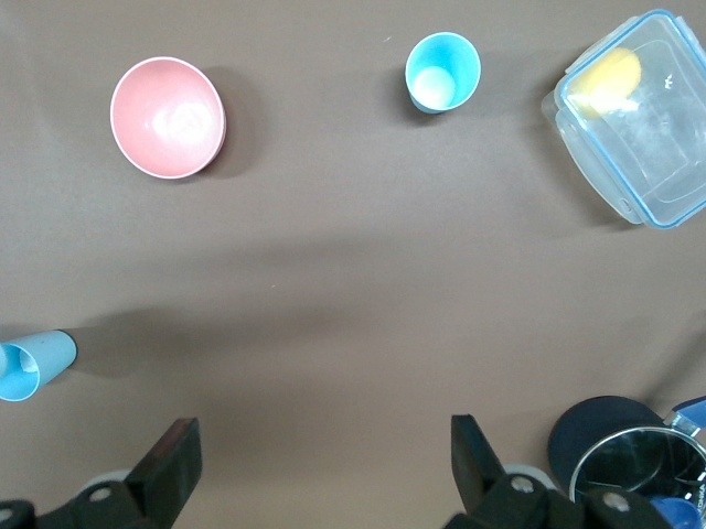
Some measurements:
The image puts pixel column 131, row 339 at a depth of 0.60 metres.
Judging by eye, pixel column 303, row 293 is 0.57 metres from the camera.
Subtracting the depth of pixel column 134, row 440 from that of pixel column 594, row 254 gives -0.09 metres.
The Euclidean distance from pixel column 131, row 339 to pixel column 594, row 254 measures 0.63 metres.
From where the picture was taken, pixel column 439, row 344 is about 0.57 metres away.
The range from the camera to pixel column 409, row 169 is 0.53 metres.
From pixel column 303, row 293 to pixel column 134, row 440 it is 0.34 metres.
